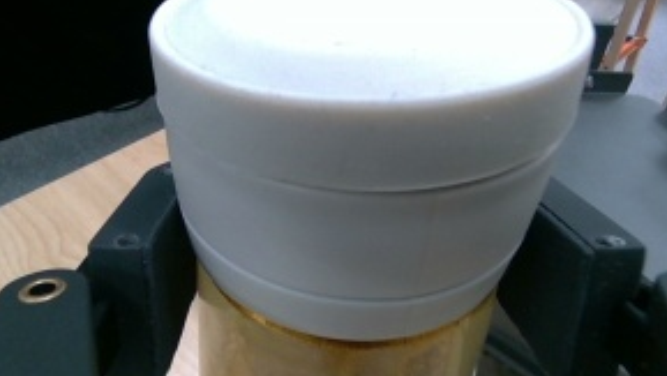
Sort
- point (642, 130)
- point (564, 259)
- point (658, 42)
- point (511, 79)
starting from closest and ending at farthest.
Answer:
1. point (511, 79)
2. point (564, 259)
3. point (642, 130)
4. point (658, 42)

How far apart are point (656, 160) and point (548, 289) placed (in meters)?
0.331

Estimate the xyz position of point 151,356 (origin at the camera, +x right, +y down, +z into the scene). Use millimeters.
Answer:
(-27, 25, 74)

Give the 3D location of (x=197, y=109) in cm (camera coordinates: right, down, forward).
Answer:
(-1.6, -0.9, 5.6)

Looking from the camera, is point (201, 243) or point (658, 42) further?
point (658, 42)

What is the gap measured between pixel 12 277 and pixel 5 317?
392mm

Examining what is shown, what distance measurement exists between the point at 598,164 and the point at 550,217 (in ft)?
0.991

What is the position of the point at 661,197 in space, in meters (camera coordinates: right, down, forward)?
(0.200, 0.005, 0.321)

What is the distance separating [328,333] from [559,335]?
3.6 centimetres

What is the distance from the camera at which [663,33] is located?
2682 mm

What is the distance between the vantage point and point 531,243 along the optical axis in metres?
0.084

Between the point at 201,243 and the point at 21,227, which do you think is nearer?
the point at 201,243

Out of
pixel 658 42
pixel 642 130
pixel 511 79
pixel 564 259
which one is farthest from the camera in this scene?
pixel 658 42

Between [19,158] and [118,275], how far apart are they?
1.699 metres

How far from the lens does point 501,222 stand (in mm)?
67

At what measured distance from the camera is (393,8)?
69 millimetres

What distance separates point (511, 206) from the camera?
66 mm

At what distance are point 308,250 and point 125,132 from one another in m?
1.717

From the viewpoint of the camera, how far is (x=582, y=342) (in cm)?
7.6

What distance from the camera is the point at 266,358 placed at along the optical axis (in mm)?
76

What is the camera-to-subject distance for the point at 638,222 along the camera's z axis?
301mm

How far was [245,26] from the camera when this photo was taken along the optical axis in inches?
2.48

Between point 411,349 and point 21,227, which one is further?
point 21,227
